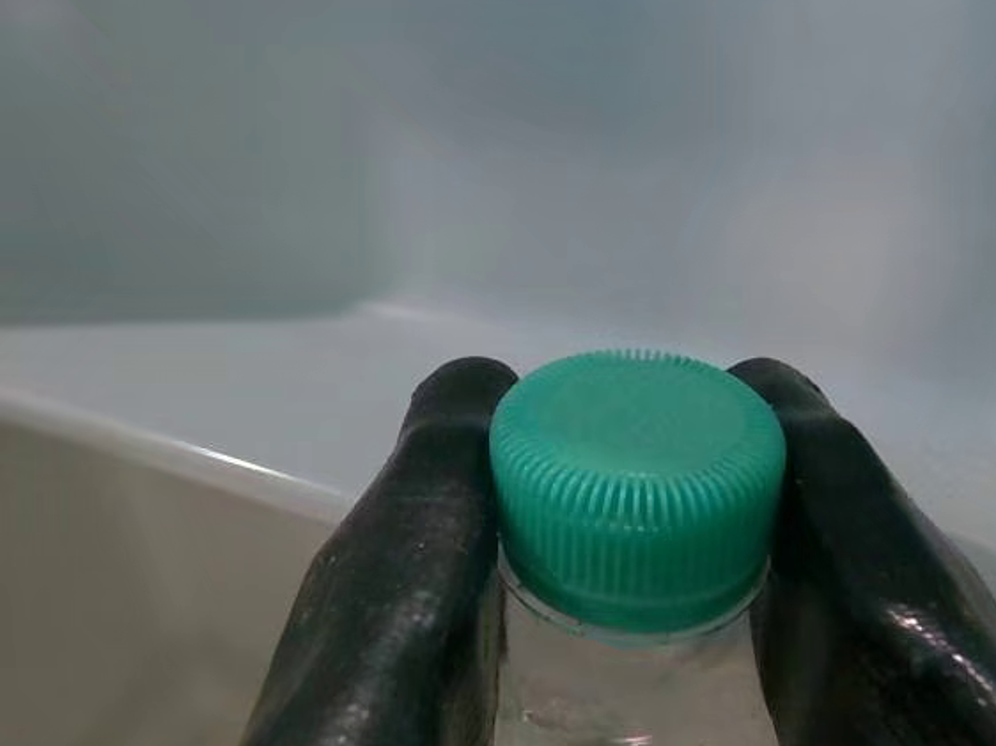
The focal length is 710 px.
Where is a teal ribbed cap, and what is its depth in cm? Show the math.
Position in the image: (640, 461)
Opposite edges: (498, 491), (778, 491)
Apparent span = 778 - 498 = 280 px
True span: about 2.6 cm
Distance = focal length * true span / apparent span = 710 * 2.6 / 280 = 6.6 cm
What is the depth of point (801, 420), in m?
0.075
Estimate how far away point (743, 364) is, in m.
0.093
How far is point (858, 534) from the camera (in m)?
0.061
